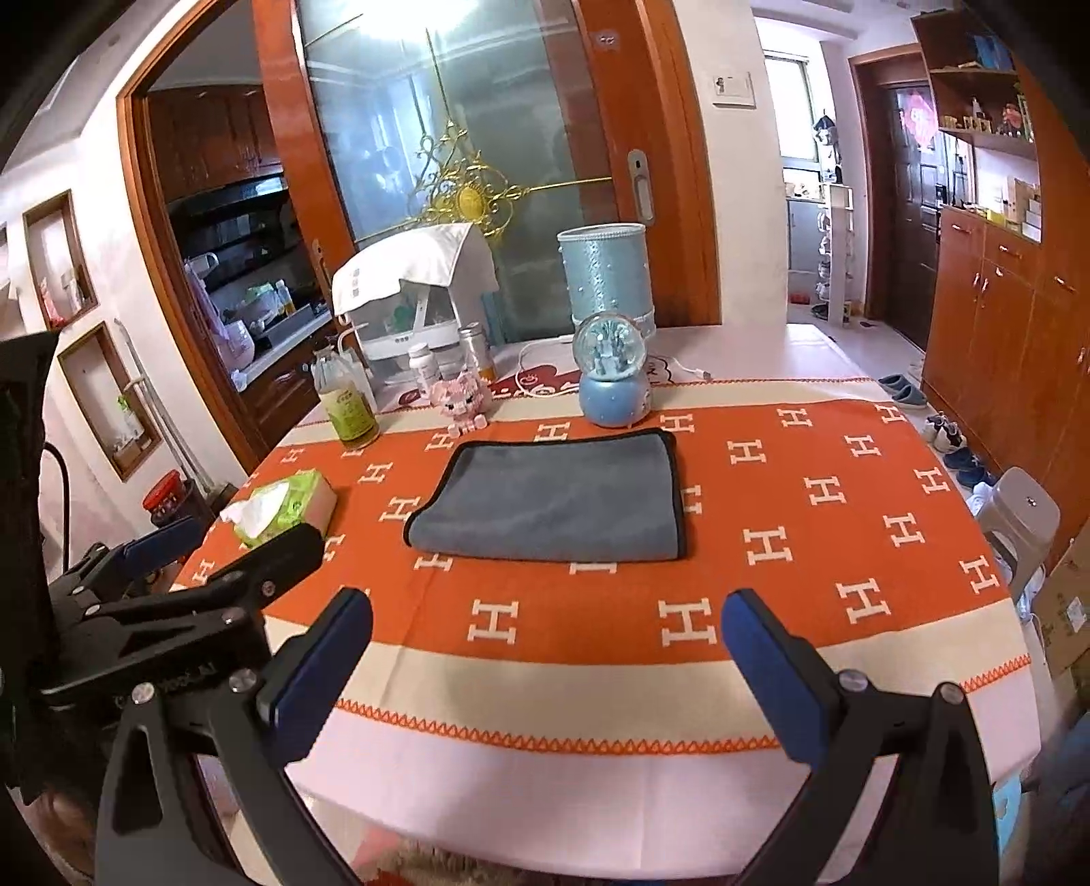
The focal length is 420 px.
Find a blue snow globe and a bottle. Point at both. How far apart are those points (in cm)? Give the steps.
Blue snow globe: pixel (607, 345), depth ≈ 52.0 cm
Bottle: pixel (349, 414), depth ≈ 62.5 cm
Offset in the image plane ≈ 40.6 cm
Depth offset = 62.5 - 52.0 = 10.5 cm
Distance = √(offset in the image plane² + depth offset²) = √(40.6² + 10.5²) = 41.9 cm
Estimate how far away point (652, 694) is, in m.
0.283
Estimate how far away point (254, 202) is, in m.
1.473
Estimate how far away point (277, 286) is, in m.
1.570
